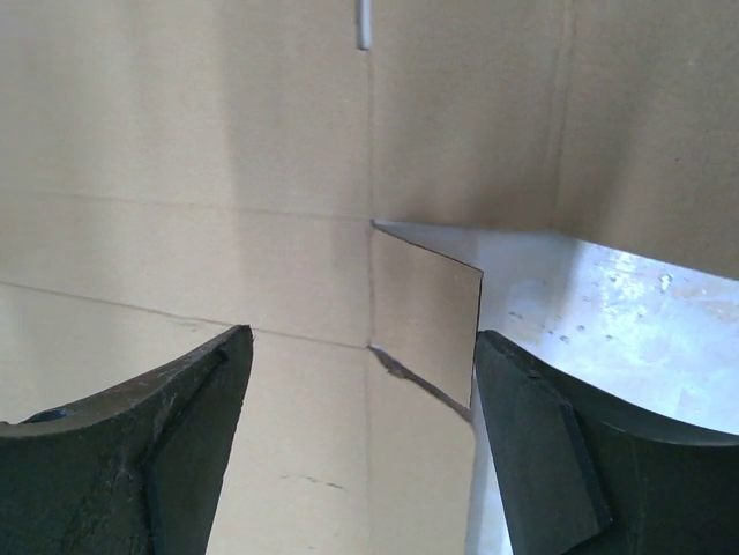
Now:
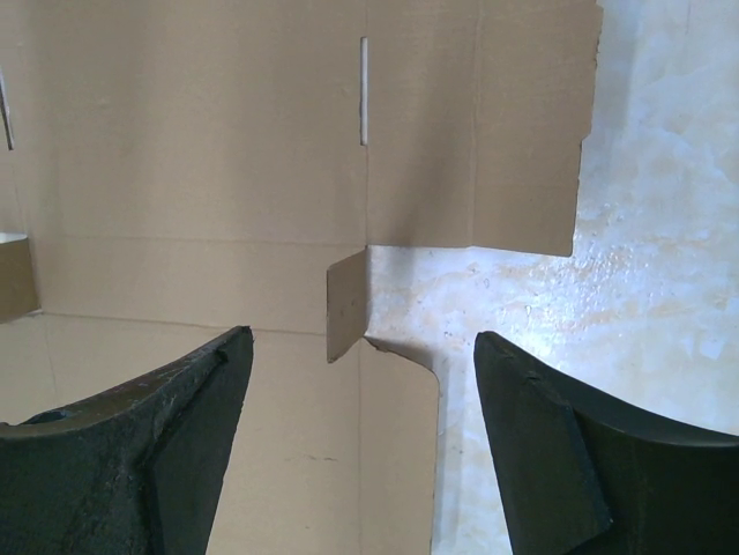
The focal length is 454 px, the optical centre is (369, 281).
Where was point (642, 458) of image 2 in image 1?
on the gripper
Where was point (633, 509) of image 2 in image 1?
on the gripper
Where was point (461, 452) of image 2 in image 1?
hidden
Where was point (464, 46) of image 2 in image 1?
out of view
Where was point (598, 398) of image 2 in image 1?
on the gripper
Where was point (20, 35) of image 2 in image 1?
out of view
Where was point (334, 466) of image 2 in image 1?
[340, 493]
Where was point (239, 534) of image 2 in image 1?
[239, 542]
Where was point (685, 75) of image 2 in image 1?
out of view
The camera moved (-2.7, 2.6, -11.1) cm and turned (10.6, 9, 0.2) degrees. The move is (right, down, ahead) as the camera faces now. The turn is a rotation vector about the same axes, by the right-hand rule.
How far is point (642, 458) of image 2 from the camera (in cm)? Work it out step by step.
Match in image 1: it moves with the camera, so can't triangulate
Depth ≈ 5.9 cm
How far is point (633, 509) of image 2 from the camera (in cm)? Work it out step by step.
Match in image 1: it moves with the camera, so can't triangulate
Depth ≈ 6.2 cm
